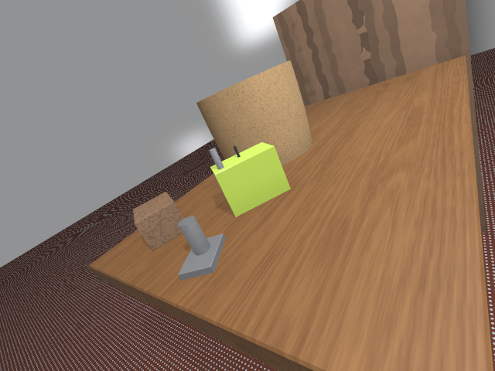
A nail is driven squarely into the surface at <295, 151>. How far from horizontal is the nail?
About 7°.
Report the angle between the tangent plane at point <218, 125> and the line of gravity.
About 2°.
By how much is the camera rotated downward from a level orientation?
About 20°.
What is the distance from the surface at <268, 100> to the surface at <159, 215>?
About 0.27 m.
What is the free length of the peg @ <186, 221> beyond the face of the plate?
About 0.04 m.
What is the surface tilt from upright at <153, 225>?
About 0°.
